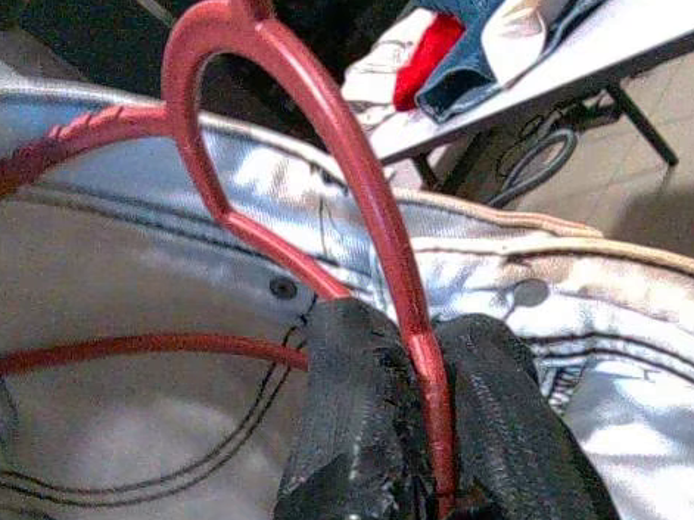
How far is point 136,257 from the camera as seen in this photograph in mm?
156

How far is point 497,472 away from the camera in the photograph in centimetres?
6.1

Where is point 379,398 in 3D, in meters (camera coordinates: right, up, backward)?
(0.004, -0.016, -0.068)

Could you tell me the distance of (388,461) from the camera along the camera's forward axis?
0.060m

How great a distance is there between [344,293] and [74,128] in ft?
0.228

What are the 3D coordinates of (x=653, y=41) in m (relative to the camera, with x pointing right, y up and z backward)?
(0.216, 0.154, -0.416)

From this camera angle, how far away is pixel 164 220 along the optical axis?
148 mm

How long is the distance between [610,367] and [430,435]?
0.183ft

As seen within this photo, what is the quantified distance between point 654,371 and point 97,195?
127mm

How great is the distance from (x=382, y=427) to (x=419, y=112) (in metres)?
0.818

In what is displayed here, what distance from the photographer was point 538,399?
0.070m

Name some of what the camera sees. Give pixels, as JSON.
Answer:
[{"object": "red hanger", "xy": [342, 156]}]

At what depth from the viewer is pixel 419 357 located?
80 millimetres

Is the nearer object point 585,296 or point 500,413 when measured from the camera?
point 500,413

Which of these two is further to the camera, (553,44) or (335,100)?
(553,44)

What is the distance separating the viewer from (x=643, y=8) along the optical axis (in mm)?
460

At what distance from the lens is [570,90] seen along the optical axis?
50.6 cm

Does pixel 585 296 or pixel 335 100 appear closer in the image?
pixel 335 100
